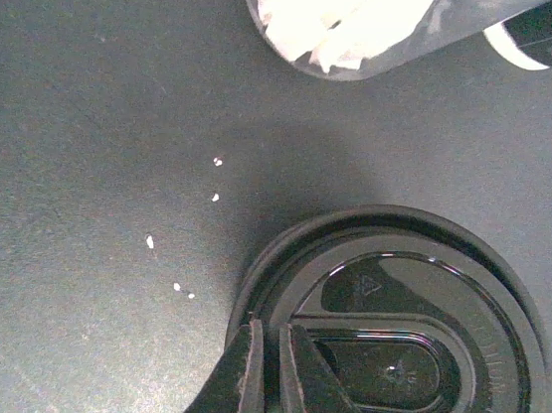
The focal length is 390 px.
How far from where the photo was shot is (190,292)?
0.511 feet

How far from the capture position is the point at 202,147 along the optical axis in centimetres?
15.0

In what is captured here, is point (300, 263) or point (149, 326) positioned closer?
point (300, 263)

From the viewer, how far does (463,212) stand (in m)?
0.18

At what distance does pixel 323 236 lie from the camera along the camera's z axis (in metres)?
0.12

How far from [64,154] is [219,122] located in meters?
0.06

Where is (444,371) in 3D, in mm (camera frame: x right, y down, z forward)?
(44, 44, 103)

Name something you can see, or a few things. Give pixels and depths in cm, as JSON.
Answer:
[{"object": "black lid", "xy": [415, 366], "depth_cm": 10.4}]

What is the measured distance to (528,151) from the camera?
18.3 centimetres

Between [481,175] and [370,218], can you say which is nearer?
[370,218]

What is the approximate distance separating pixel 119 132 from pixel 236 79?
48 millimetres

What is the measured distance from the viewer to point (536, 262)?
0.630ft

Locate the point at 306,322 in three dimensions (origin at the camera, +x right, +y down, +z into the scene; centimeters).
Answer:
(0.8, 3.0, 10.1)

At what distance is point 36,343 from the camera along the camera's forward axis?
0.476 ft

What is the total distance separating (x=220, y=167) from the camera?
15.2cm

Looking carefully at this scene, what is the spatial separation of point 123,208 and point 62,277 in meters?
0.04

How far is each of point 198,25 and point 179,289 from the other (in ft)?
0.34
